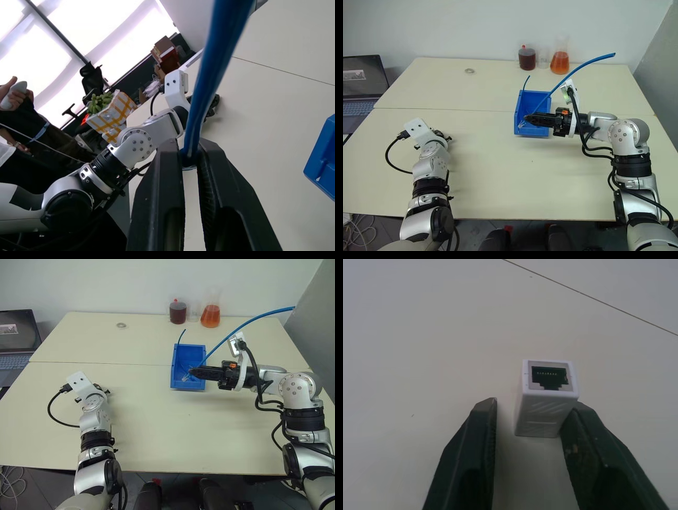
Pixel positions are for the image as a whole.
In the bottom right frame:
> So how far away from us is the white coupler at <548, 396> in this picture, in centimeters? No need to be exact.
Roughly 7 cm
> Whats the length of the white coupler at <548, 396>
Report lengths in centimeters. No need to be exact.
Roughly 3 cm
